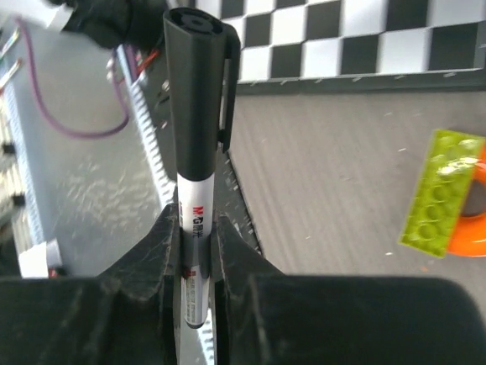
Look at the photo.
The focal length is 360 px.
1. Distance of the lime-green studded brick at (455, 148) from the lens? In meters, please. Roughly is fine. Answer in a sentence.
In camera coordinates, the lime-green studded brick at (455, 148) has a depth of 0.27m.
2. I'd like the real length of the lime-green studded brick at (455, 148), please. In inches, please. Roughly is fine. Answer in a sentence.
A ruler laid along the lime-green studded brick at (455, 148) would read about 4in.
